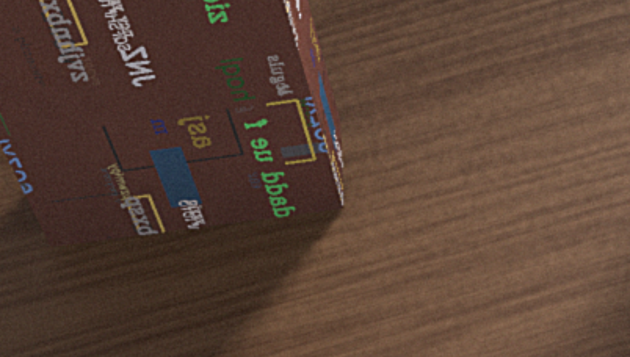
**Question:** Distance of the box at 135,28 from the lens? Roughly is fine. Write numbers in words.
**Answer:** eight hundred forty-three millimetres

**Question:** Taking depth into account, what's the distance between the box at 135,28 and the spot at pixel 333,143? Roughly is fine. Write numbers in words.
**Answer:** one hundred forty-three millimetres

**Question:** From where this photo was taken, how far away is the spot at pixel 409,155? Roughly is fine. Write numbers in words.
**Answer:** nine hundred sixty-two millimetres

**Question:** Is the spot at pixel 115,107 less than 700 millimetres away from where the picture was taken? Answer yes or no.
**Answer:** no

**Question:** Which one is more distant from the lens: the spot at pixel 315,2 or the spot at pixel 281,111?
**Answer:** the spot at pixel 315,2

